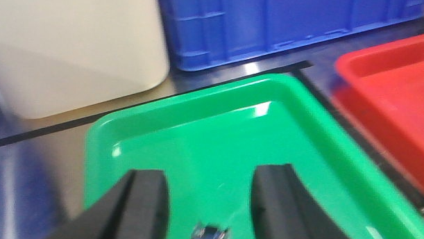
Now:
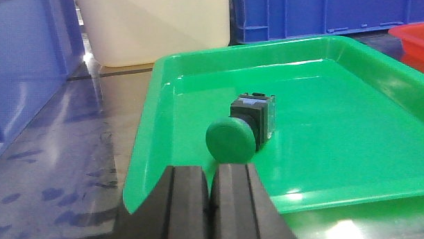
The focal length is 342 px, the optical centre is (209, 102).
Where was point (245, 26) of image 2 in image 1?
[183, 53]
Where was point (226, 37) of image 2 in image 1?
[164, 68]
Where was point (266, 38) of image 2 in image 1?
[207, 61]
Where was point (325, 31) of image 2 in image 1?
[270, 48]
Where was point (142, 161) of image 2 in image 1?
out of view
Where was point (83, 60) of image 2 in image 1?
[1, 105]
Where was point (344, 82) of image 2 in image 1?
[291, 149]
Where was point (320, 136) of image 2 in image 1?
out of view
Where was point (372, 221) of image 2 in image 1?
out of view
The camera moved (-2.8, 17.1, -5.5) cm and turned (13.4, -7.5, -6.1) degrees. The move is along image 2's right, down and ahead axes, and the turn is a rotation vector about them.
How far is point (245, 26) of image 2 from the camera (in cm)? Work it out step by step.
Match in image 1: (183, 53)
Lens distortion: small
Corrected for the turn = (183, 53) rotated by (-13.4, 7.5, 6.1) degrees = (229, 133)
Parallax in y = 133 - 26 = 107 px
Pixels from centre = 133 - 102 = 31 px
Depth = (focal length * move down - pixels from centre * move ahead) / parallax = (342 * 17.1 - 31 * (-5.5)) / 107 = (5848.2 - (-170.5)) / 107 = 6018.7 / 107 = 56.2 cm
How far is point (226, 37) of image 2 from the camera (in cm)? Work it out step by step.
Match in image 1: (164, 68)
Lens distortion: small
Corrected for the turn = (164, 68) rotated by (-13.4, 7.5, 6.1) degrees = (209, 146)
Parallax in y = 146 - 37 = 109 px
Pixels from centre = 146 - 102 = 44 px
Depth = (focal length * move down - pixels from centre * move ahead) / parallax = (342 * 17.1 - 44 * (-5.5)) / 109 = (5848.2 - (-242)) / 109 = 6090.2 / 109 = 55.9 cm
